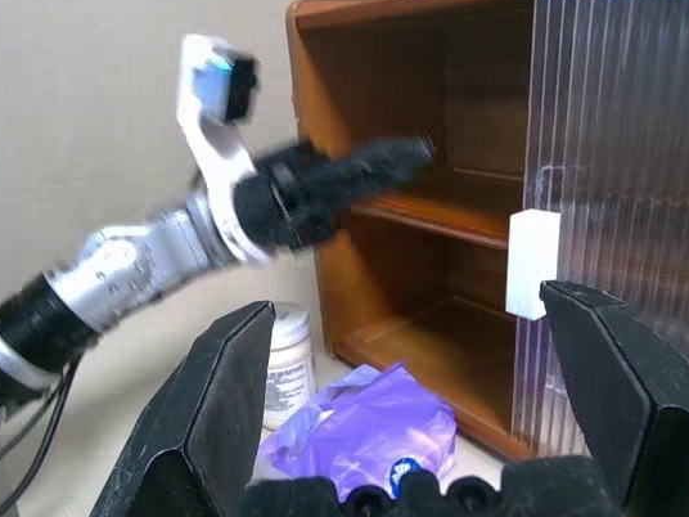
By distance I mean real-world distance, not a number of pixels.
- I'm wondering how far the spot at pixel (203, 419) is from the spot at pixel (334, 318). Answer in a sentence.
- A string stretched from the spot at pixel (334, 318) to the spot at pixel (203, 419) would measure 41.7 cm.
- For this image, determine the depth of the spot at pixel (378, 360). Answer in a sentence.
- The spot at pixel (378, 360) has a depth from the camera of 44.4 cm.
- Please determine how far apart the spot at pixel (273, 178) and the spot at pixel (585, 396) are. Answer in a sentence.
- Going straight from the spot at pixel (273, 178) to the spot at pixel (585, 396) covers 23.4 cm.
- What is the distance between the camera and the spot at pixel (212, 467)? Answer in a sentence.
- Along the camera's viewing axis, the spot at pixel (212, 467) is 7.2 cm out.
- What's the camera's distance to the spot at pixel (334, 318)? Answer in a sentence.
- The distance from the camera to the spot at pixel (334, 318) is 48.7 cm.
